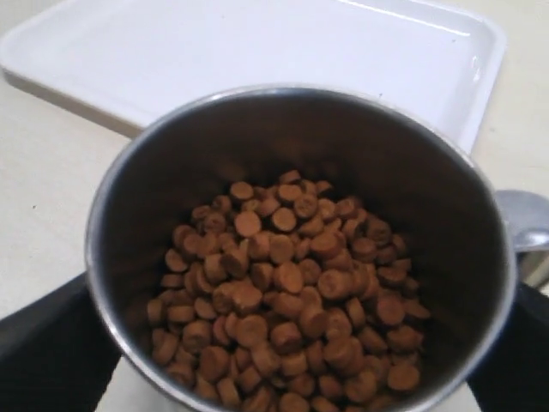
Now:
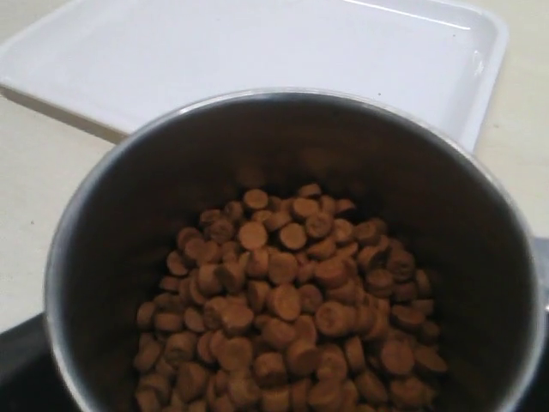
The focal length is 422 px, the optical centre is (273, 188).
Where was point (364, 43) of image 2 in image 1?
[366, 44]
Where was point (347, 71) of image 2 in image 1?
[349, 71]
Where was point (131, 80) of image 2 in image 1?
[134, 70]
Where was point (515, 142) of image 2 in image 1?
[510, 145]
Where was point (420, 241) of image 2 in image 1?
moved
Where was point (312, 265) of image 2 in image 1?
moved
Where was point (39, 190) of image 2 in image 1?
[41, 175]
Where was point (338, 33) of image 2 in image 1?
[340, 33]
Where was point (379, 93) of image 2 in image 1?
[380, 94]
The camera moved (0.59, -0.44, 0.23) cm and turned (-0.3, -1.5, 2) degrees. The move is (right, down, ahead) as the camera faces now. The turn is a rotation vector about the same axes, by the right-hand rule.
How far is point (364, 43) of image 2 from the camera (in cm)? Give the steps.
Same point in image 1: (366, 44)
Lens distortion: small
With the camera's turn undone = (366, 44) rotated by (0.3, 1.5, -2) degrees = (373, 37)
Disparity in x = 373 - 364 = 9 px, too small to triangulate
Depth by eye ≈ 28.5 cm
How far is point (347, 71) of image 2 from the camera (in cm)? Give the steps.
Same point in image 1: (349, 71)
Lens distortion: small
With the camera's turn undone = (349, 71) rotated by (0.3, 1.5, -2) degrees = (356, 65)
Disparity in x = 356 - 347 = 9 px, too small to triangulate
Depth by eye ≈ 26.4 cm
